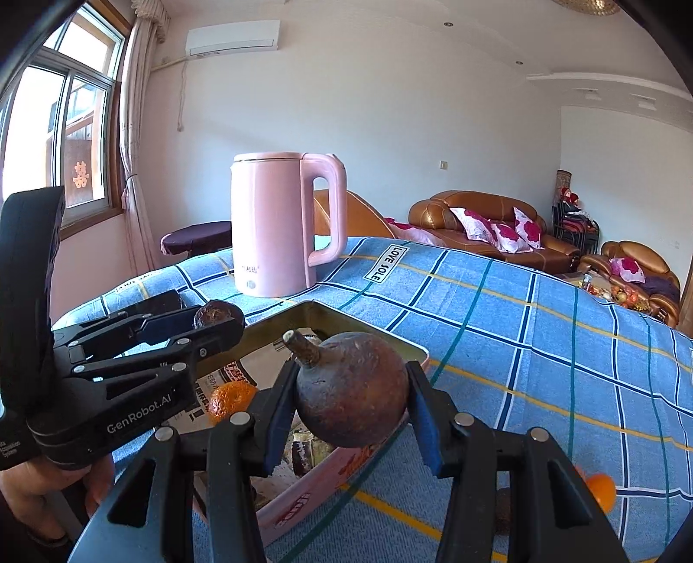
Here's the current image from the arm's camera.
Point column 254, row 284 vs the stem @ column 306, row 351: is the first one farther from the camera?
Yes
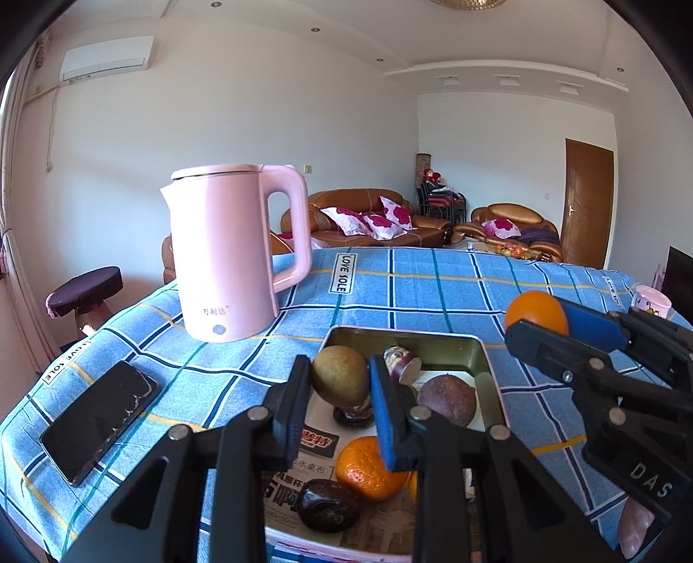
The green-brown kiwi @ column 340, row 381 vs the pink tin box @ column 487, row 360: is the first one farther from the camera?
No
